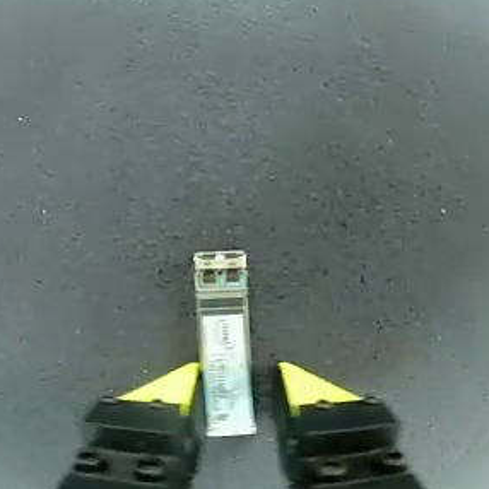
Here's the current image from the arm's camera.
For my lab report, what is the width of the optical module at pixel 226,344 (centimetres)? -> 1.5 cm
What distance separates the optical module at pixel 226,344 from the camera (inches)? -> 3.9 in
